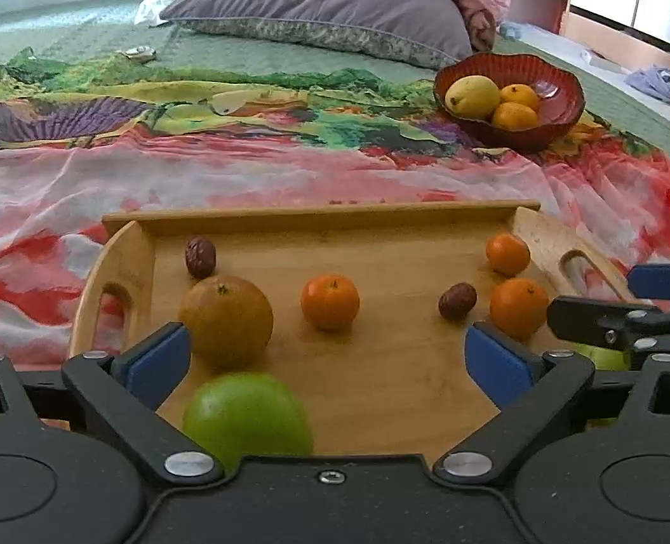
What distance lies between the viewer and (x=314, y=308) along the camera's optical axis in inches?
10.97

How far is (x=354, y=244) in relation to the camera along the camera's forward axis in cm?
35.8

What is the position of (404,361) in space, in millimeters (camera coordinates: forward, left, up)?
(278, -41, -54)

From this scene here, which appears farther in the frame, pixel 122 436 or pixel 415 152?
pixel 415 152

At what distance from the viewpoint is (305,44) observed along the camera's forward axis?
87.8 centimetres

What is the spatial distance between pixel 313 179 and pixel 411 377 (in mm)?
233

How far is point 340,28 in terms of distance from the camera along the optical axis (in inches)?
32.81

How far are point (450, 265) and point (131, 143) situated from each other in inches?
12.79

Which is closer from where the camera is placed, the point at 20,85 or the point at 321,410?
the point at 321,410

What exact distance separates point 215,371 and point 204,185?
21.0 cm

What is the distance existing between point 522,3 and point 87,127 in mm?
1717

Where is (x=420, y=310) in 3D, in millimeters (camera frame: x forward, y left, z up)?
(312, -56, -26)

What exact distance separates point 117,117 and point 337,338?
1.261ft

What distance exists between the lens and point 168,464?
2.46 inches

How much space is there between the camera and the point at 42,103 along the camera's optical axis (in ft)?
1.589

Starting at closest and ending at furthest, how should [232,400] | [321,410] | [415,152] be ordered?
1. [232,400]
2. [321,410]
3. [415,152]

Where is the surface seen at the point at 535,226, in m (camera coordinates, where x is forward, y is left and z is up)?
(0.381, -0.172, 0.035)

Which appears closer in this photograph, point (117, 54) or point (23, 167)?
point (23, 167)

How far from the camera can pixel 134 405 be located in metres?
0.078

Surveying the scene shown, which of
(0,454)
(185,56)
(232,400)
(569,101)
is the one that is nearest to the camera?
(0,454)

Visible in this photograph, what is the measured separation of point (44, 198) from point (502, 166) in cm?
46.1

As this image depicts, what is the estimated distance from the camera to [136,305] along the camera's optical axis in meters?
0.272

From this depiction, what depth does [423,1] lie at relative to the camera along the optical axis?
84.2cm
